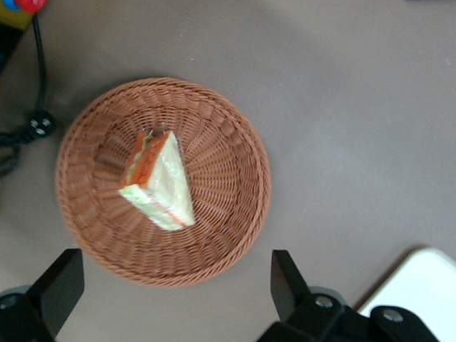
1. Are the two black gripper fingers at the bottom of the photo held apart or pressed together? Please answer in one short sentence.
The two black gripper fingers are held apart.
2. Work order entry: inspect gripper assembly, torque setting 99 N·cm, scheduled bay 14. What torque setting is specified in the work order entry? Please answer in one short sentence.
The specified torque setting is 99 N·cm.
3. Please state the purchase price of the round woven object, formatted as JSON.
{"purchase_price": null, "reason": "The price cannot be determined from the photo."}
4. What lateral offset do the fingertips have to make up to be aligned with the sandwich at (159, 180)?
Left: 3.8 centimeters
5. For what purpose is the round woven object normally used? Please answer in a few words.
Holding or serving items
